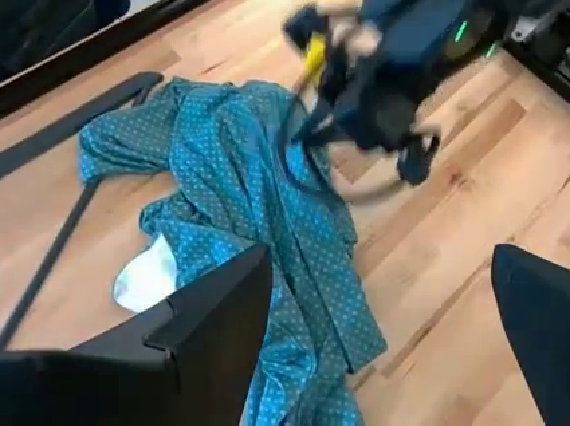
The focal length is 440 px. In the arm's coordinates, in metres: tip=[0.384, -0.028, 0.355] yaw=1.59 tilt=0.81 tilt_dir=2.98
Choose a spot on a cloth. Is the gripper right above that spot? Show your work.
Cloth: pixel (197, 133)
Going straight down, the gripper lands at: (285, 355)
Offset right in the picture ≈ -0.106 m
Offset up in the picture ≈ 0.223 m
Picture right, in the arm's axes = (cos(yaw), sin(yaw)) = (cos(1.59), sin(1.59)) = (-0.019, 1.000)
Picture up, in the arm's axes = (-sin(yaw), cos(yaw)) = (-1.000, -0.019)
Move = offset right * picture right + offset up * picture up = -0.106 * (-0.019, 1.000) + 0.223 * (-1.000, -0.019) = (-0.221, -0.110) m
Goal = tip + move = (0.384, -0.028) + (-0.221, -0.110) = (0.163, -0.138) m
Length of the move = sqrt((-0.221)^2 + (-0.110)^2) = 0.247 m
Lined up (within 0.02 m)? 0.247 >= 0.02, so no
